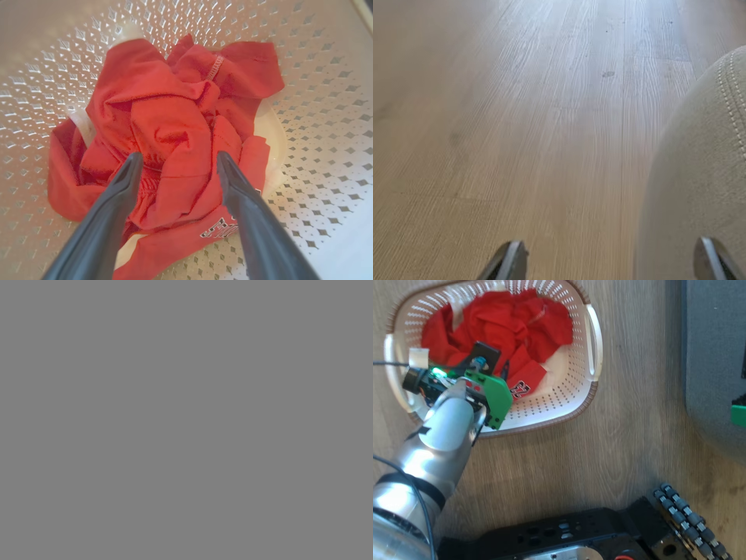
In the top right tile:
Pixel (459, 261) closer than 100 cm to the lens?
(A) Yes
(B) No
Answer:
A
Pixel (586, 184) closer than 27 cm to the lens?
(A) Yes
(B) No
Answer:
B
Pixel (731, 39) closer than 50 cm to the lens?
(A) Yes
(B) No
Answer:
B
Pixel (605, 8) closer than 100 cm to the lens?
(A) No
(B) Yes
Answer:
A
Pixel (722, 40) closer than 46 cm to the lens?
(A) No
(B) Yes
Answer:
A
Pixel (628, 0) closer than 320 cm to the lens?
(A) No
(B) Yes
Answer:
B
